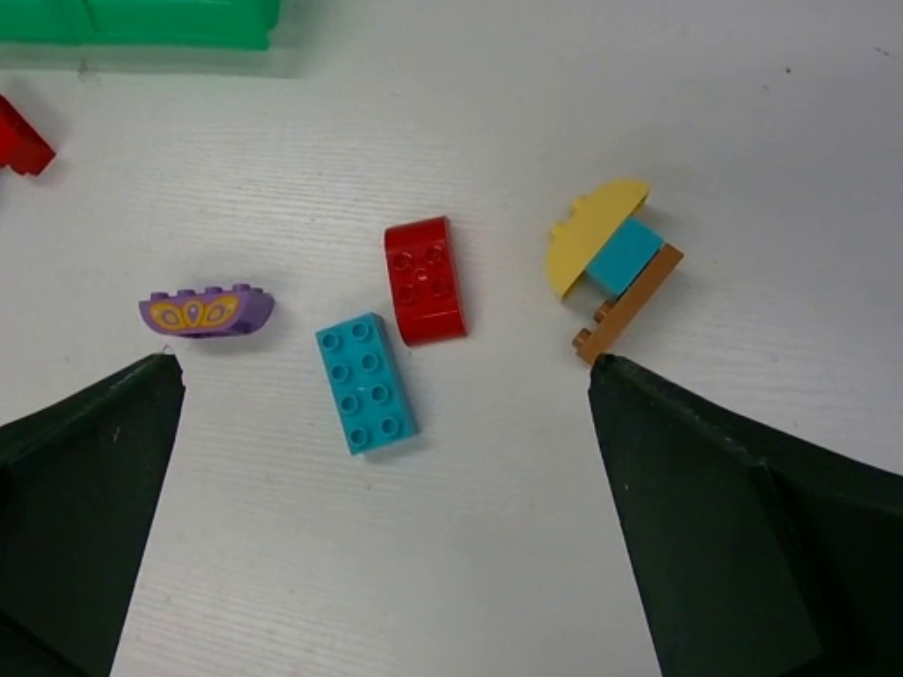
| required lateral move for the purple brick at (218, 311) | left |
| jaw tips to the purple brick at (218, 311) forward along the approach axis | 5.1 inches |
